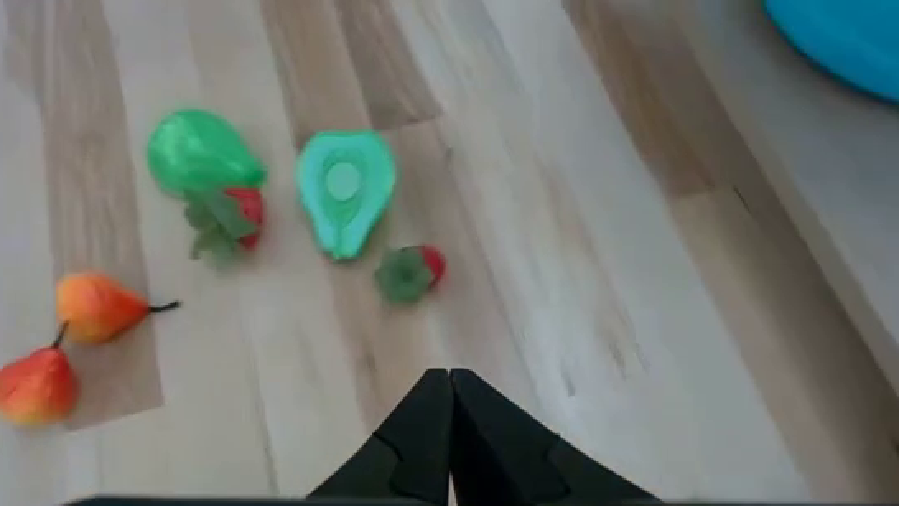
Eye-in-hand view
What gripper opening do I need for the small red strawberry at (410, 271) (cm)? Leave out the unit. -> 3.2
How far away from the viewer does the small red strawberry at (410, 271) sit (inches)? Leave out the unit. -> 9.8
